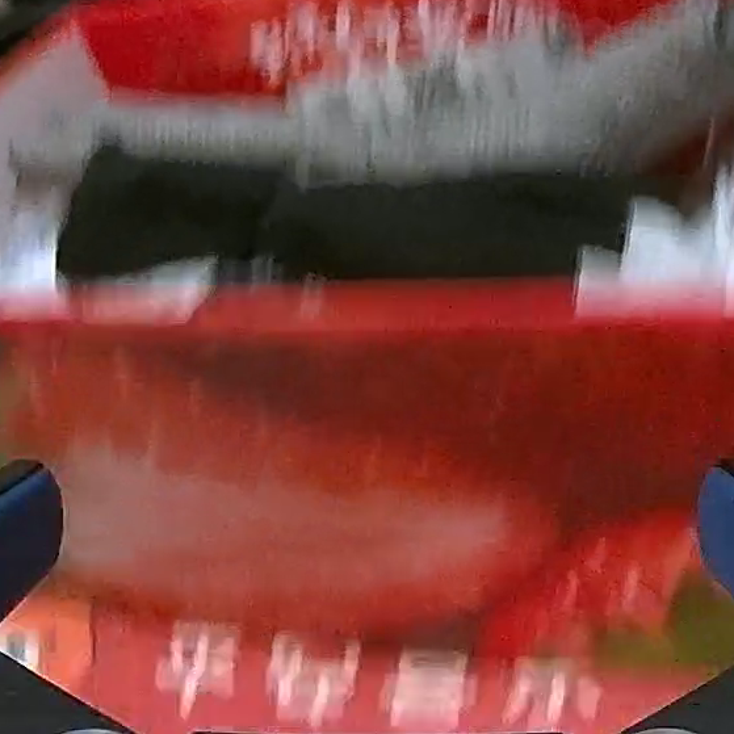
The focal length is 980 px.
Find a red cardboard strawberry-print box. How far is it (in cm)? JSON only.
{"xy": [474, 465], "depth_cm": 20.5}
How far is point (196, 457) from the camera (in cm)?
23.0
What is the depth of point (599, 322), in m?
0.17
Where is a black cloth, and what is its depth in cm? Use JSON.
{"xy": [138, 210], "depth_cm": 30.6}
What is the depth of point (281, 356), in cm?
20.1
